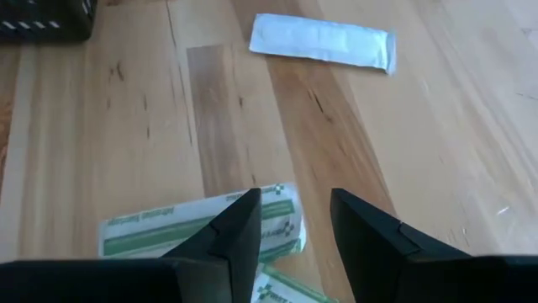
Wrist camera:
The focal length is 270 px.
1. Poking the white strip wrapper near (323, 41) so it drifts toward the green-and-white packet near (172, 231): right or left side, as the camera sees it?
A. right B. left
A.
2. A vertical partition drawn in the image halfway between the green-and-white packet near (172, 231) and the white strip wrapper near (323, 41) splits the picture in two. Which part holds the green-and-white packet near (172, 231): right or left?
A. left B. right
A.
